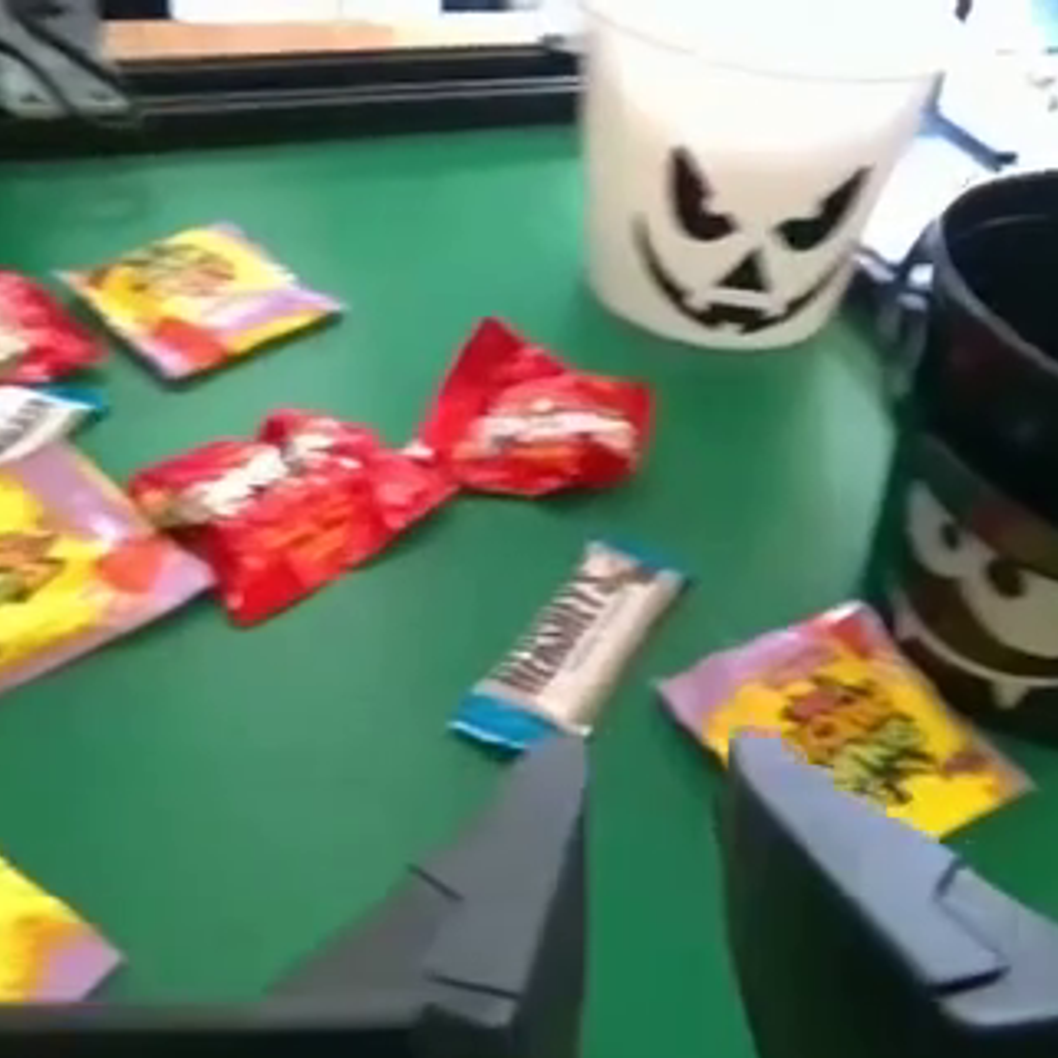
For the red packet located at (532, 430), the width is 7 cm.
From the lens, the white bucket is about 36 cm away.
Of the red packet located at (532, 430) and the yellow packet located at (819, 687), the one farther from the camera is the red packet.
